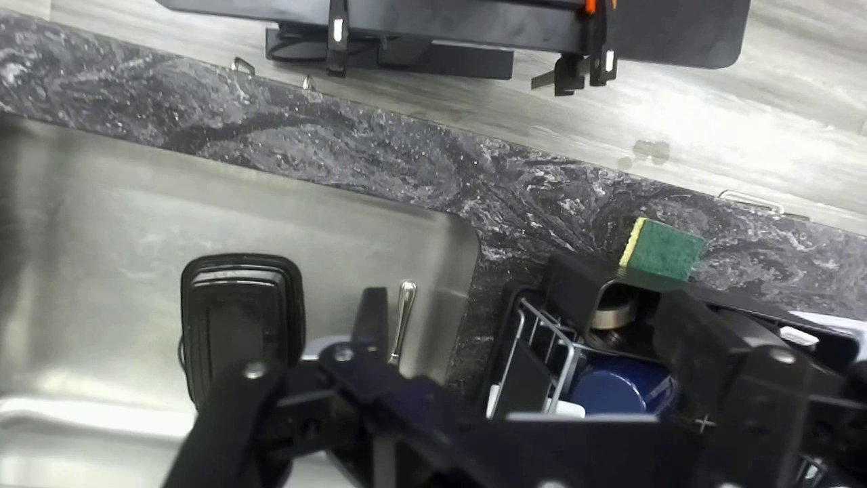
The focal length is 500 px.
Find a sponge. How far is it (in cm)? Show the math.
Position in the image: (664, 249)
Edges: (628, 240), (693, 264)
Size in pixels = sqrt((693 - 628)^2 + (264 - 240)^2) = 69 px
Real size: about 8.1 cm
Distance from the camera = focal length * real size / size in pixels = 500 * 8.1 / 69 = 58.7 cm
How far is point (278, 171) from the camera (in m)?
0.503
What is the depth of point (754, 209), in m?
0.584
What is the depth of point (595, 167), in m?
0.541
